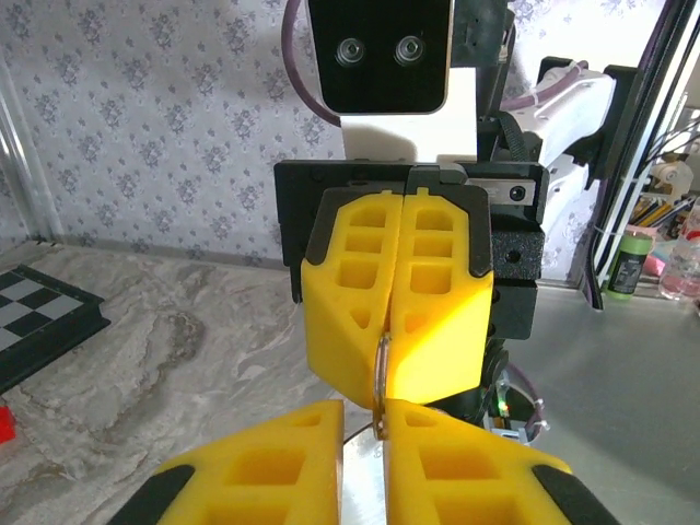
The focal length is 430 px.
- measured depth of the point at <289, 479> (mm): 71
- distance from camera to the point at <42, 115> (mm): 738
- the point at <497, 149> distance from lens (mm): 269
